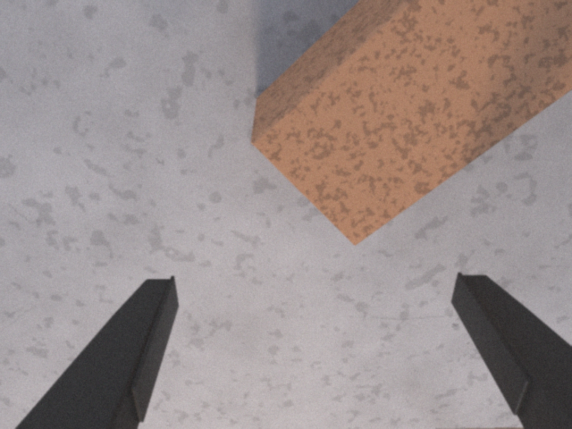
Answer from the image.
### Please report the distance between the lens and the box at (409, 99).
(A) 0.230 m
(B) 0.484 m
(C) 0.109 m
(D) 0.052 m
(C) 0.109 m

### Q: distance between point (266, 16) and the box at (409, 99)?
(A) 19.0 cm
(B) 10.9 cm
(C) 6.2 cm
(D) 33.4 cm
(C) 6.2 cm

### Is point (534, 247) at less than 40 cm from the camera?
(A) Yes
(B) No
(A) Yes

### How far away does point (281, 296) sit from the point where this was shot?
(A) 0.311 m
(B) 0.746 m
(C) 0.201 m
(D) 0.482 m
(C) 0.201 m

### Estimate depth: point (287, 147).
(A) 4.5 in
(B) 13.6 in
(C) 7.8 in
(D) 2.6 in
(A) 4.5 in

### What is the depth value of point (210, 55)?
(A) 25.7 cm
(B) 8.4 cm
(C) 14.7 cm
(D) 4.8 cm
(C) 14.7 cm

